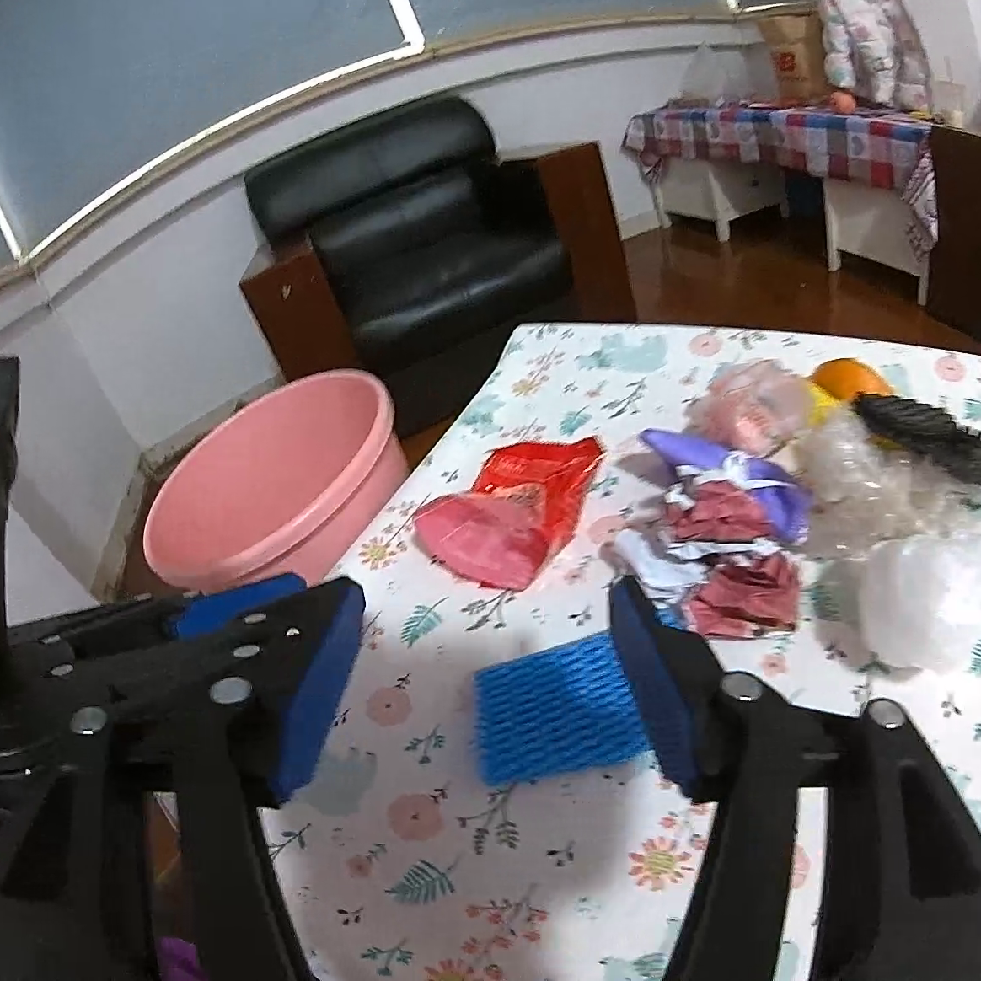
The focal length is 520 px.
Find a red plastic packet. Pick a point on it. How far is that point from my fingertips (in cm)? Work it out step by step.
Where the fingertips would meet: at (494, 600), depth ≈ 12.9 cm
Red plastic packet: at (495, 533), depth ≈ 27.2 cm
Ahead = object depth − fingertip depth = 27.2 − 12.9 = 14.3 cm
Right of the fingertips ≈ 0.2 cm
Down from the fingertips ≈ 0.4 cm
Distance = √(ahead² + right² + down²) = √(14.3² + 0.2² + 0.4²) = 14.3 cm
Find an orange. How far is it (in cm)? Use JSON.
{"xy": [841, 377], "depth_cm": 24.9}
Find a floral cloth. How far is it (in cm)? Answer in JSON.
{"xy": [415, 872], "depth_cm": 15.0}
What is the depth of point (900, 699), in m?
0.138
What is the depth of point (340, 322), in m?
1.074
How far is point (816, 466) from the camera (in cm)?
18.7
